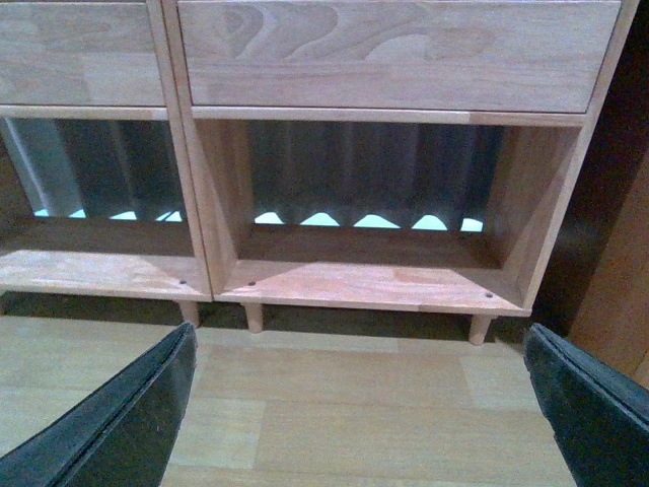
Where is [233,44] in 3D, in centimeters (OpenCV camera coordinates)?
(-11.9, -26.8, 52.6)

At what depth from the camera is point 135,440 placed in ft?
0.24

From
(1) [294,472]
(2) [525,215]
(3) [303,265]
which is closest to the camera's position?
(1) [294,472]

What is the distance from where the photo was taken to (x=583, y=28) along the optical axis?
0.48 metres

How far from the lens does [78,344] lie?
2.573ft

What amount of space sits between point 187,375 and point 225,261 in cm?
72.7

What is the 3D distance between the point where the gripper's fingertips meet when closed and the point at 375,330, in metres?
0.76

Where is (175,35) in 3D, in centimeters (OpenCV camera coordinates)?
(-19.4, -27.9, 52.4)

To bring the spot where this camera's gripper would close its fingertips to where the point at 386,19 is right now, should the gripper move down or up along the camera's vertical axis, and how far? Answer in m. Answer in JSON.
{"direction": "up", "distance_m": 0.303}

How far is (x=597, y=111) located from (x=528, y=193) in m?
0.20

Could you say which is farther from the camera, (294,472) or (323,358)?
(323,358)

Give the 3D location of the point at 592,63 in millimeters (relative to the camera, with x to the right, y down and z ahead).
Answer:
(335, -231, 500)

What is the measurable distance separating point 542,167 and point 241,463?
660 millimetres

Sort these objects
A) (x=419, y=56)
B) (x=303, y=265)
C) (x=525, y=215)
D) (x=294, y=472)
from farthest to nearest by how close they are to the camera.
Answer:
1. (x=303, y=265)
2. (x=525, y=215)
3. (x=294, y=472)
4. (x=419, y=56)

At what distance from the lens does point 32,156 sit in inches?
36.74

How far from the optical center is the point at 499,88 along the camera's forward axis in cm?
52.4

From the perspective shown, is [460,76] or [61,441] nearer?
[61,441]

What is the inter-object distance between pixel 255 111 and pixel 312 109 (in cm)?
8.2

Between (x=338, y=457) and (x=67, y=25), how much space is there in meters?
0.72

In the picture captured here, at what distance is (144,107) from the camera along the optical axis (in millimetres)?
571

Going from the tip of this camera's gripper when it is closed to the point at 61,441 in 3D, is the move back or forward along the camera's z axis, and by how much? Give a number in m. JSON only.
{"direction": "back", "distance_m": 0.037}

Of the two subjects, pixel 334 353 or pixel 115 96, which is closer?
pixel 115 96

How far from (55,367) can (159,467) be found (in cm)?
83.6

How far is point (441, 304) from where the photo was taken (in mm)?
752

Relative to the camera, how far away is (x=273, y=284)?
0.81 meters

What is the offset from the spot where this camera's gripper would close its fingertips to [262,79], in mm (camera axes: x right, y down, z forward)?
(-92, -250, 443)

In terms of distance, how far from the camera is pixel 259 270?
840 mm
